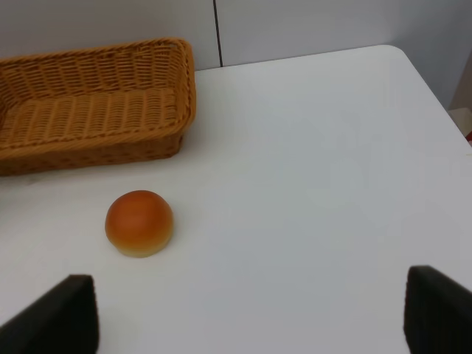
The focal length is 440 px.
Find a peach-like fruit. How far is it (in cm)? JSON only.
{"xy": [140, 223], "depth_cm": 42.2}
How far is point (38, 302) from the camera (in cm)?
9.9
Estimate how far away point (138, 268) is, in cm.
44.0
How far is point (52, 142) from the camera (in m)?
0.484
